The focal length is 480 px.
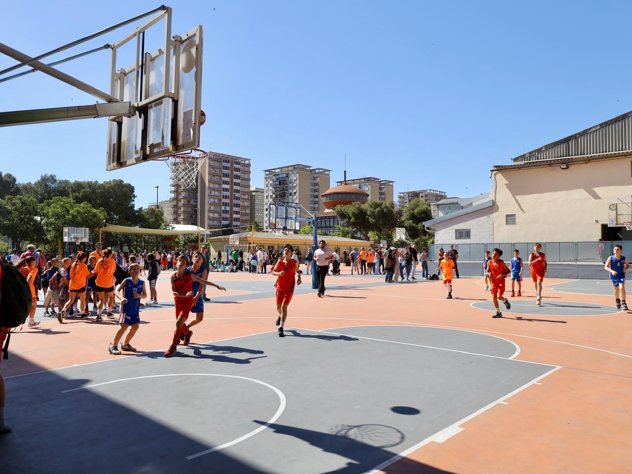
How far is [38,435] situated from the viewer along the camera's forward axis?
4588 mm

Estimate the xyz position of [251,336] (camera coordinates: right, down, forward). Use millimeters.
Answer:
(-1317, 2017, 9761)

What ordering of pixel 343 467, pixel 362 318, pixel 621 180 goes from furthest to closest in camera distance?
pixel 621 180 → pixel 362 318 → pixel 343 467

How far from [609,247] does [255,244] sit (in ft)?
108

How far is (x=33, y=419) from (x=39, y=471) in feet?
4.53

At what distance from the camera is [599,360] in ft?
24.8

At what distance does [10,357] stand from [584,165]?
3428cm

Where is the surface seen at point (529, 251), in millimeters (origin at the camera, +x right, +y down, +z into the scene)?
(13789, 909, 31047)

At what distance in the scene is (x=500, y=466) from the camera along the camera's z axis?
393 cm

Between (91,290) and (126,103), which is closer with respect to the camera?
(126,103)

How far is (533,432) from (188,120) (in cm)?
557

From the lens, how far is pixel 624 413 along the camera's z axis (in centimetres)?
515

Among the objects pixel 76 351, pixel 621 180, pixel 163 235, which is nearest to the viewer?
pixel 76 351

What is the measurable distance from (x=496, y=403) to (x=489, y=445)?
123 cm

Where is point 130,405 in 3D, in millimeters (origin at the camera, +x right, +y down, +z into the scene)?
(-2108, 1914, 5473)

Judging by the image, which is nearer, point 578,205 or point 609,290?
point 609,290

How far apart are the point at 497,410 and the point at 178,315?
212 inches

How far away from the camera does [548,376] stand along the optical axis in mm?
6594

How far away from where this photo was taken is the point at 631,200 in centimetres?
3052

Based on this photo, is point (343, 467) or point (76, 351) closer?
point (343, 467)

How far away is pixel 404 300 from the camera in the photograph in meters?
16.7

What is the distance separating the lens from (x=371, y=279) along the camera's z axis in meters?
28.3

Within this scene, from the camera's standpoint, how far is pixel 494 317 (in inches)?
483
